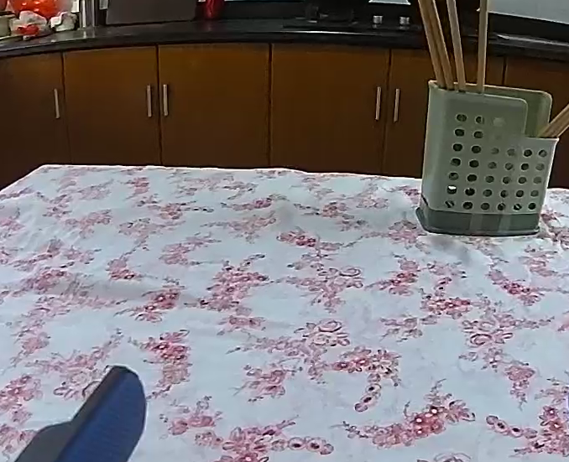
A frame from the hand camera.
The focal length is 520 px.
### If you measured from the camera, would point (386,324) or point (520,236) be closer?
point (386,324)

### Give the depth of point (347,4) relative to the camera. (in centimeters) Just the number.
167.9

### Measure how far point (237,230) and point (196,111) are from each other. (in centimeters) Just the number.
126.7

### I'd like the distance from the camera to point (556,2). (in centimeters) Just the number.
186.0

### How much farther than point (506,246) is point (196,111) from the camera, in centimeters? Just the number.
120.9

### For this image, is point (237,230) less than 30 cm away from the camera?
No.

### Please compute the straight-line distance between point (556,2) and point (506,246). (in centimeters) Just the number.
196.4

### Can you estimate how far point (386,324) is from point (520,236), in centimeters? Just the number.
22.7

